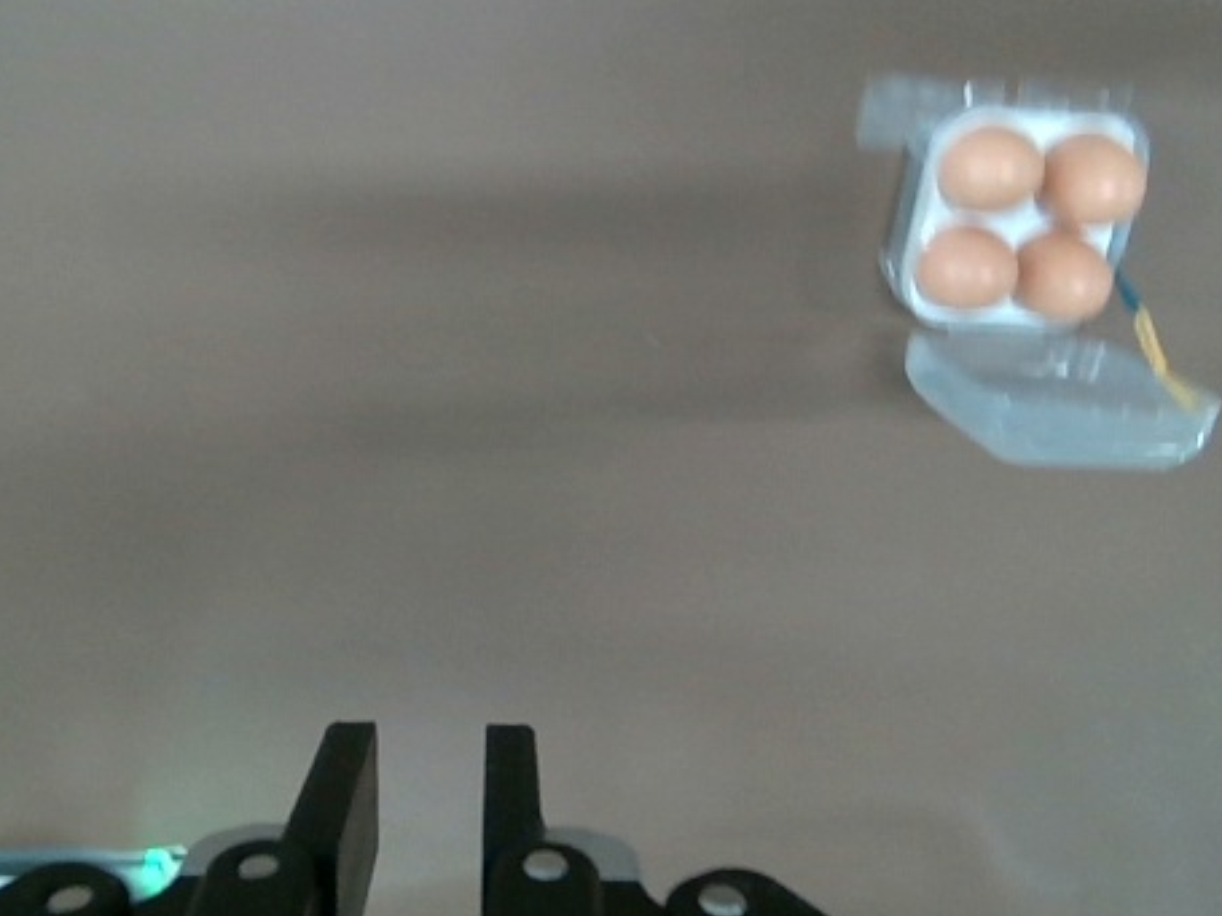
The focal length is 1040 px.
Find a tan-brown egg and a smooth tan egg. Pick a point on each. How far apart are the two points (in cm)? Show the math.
Tan-brown egg: at (1097, 181), depth ≈ 45.7 cm
Smooth tan egg: at (965, 272), depth ≈ 47.1 cm
Gap across the image ≈ 6.6 cm
Depth gap = 47.1 − 45.7 = 1.4 cm
Total distance = √(gap across the image² + depth gap²) = √(6.6² + 1.4²) = 6.7 cm
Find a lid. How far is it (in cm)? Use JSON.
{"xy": [1032, 409], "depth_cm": 40.4}
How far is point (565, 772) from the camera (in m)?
0.636
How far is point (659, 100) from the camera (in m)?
0.481
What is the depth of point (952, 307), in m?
0.480
